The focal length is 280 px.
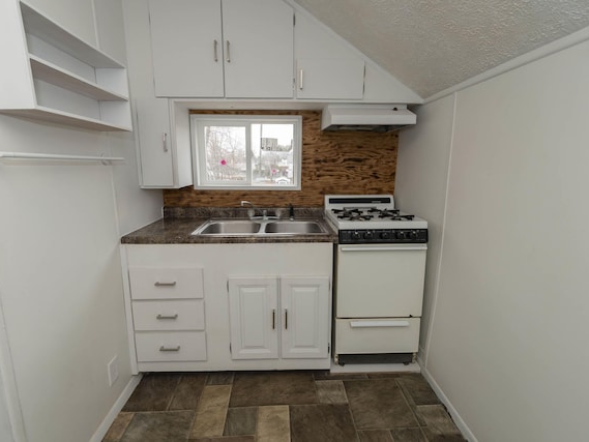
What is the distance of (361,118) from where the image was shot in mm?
1936

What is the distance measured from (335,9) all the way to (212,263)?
5.63 ft

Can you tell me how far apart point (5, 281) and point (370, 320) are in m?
1.87

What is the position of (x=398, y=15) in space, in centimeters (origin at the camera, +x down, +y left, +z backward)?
(-103, -52, -141)

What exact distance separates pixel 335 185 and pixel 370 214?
499 millimetres

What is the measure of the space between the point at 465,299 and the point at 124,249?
2.02 m

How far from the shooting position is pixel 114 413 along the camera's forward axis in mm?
1625

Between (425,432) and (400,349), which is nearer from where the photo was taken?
(425,432)

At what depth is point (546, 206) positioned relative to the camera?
106 centimetres

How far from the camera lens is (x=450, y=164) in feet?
5.51

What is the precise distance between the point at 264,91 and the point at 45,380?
1.90 m

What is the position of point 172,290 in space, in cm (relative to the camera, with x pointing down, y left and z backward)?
(45, 78, -181)

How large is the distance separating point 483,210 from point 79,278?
80.0 inches

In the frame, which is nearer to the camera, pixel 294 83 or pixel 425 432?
pixel 425 432

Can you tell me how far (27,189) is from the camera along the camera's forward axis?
1107 millimetres

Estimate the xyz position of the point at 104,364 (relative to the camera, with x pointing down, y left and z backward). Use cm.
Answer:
(80, 105, -156)

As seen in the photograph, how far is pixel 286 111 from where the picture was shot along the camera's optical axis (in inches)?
92.7

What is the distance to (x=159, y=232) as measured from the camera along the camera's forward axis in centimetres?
189

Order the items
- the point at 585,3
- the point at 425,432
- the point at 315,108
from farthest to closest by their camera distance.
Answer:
1. the point at 315,108
2. the point at 425,432
3. the point at 585,3

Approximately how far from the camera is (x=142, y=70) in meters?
1.86

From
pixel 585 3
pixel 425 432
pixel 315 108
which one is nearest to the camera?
pixel 585 3

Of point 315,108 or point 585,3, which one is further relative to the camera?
point 315,108

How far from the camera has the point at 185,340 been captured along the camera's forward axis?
6.14 ft
